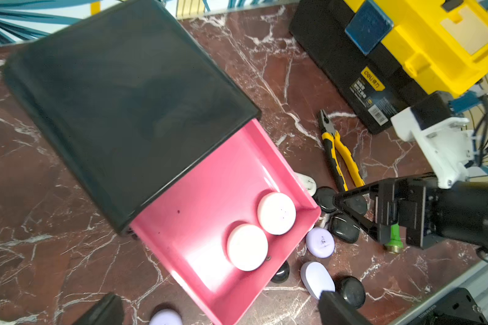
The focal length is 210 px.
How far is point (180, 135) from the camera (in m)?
0.20
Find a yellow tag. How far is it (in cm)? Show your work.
Location: (372, 79)
Endpoints: (363, 69), (382, 90)
Size in pixels = sqrt((382 - 363)^2 + (90 - 69)^2) = 28 px
Actual size: about 5.3 cm
Depth = focal length * actual size / size in pixels = 210 * 5.3 / 28 = 39.8 cm
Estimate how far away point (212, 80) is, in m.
0.22
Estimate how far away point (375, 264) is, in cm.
38.9
